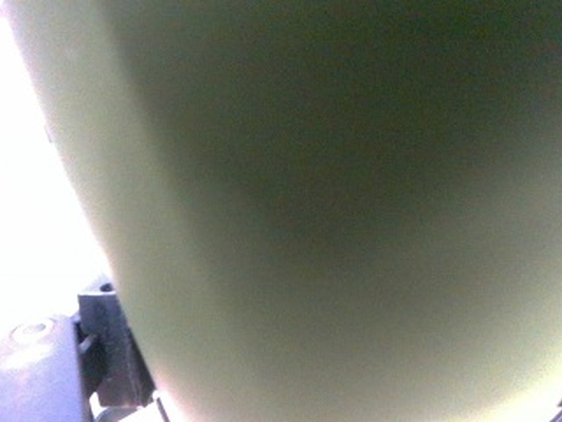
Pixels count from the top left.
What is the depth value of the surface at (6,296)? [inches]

42.4

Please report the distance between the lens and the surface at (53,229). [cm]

134.6

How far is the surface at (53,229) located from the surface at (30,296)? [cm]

33.6

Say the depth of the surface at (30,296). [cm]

107.5

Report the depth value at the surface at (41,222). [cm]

138.0

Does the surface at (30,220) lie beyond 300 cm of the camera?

No

